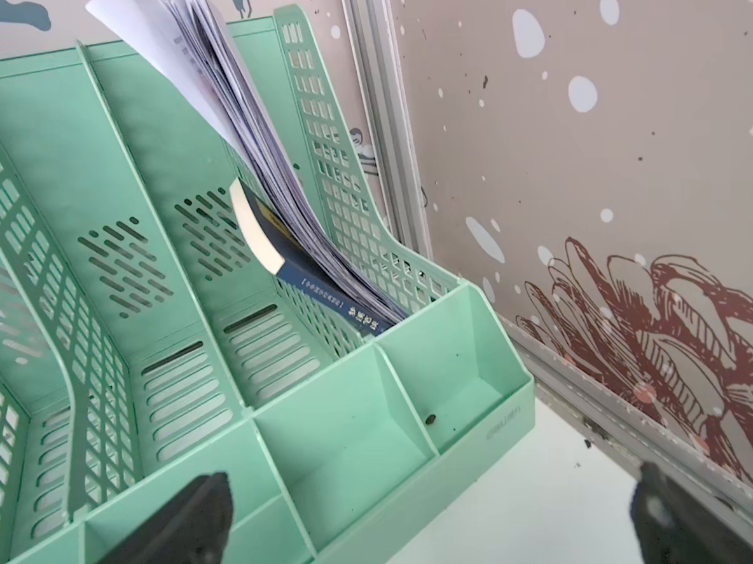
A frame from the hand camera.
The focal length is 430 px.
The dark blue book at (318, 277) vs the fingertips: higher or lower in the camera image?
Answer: higher
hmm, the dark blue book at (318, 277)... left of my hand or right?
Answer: left
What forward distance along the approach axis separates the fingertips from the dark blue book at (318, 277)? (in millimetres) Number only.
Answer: 152
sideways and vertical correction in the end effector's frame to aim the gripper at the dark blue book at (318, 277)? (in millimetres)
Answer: left by 64, down by 34
